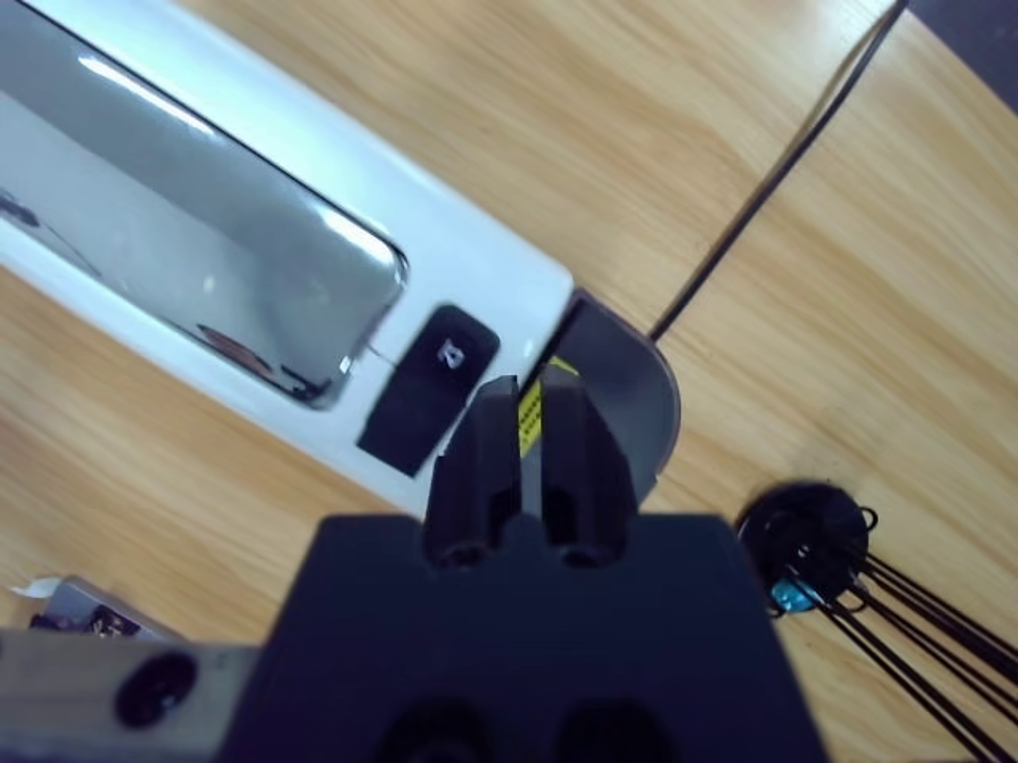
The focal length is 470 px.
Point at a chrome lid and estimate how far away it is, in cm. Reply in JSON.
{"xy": [209, 256], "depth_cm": 12.3}
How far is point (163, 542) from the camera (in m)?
0.359
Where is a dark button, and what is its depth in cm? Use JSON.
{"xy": [427, 383], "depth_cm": 12.7}
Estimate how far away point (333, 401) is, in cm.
13.0
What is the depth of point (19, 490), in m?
0.347
